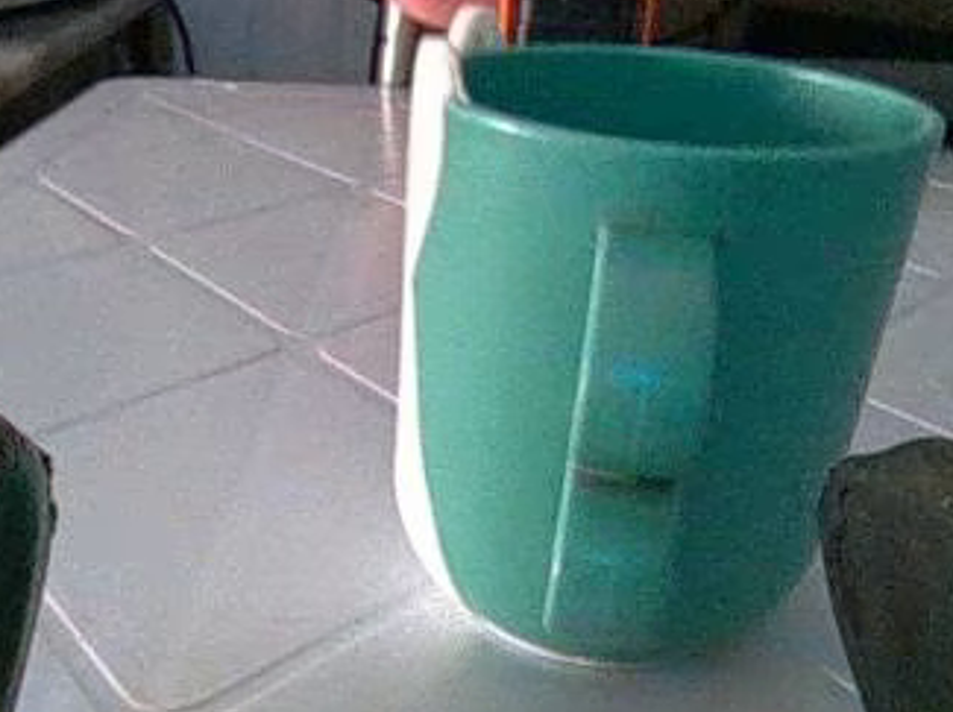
In the real world, the longest dimension of the handle at (643, 373) is about 5.6 cm.
In reality, the handle at (643, 373) is 1.6 cm wide.
